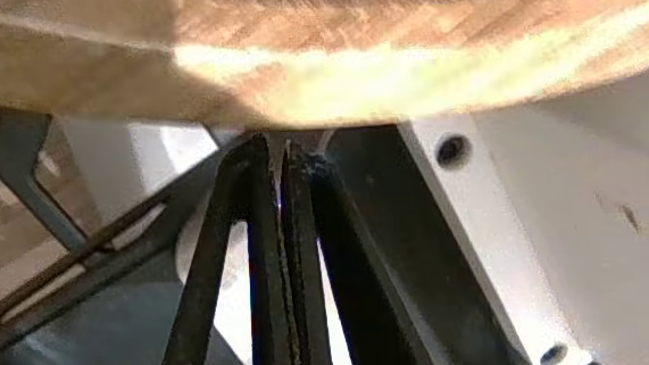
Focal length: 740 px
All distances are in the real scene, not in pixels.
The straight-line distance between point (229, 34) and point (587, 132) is 11.1 cm.
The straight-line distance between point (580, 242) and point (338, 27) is 13.9 cm.
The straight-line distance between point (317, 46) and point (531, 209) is 14.8 cm.
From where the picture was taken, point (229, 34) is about 10.2 cm away.
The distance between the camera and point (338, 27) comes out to 10.9 cm.
